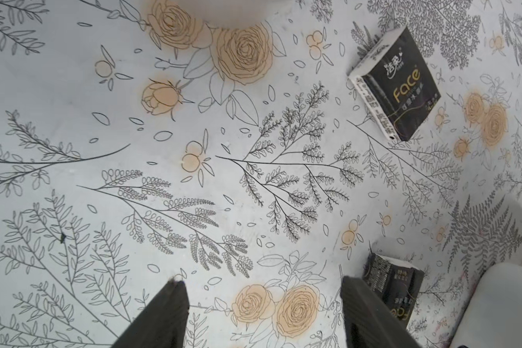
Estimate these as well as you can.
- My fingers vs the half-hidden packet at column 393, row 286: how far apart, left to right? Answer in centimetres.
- right: 10 cm
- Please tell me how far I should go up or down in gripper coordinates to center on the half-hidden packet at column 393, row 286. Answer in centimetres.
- down: 10 cm
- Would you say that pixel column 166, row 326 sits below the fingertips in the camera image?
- yes
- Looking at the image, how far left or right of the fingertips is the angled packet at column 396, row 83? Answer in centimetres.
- right: 9 cm
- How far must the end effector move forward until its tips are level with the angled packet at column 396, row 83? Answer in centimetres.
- 12 cm
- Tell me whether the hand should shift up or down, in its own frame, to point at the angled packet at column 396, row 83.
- up
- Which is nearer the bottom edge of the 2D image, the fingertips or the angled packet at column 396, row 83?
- the fingertips
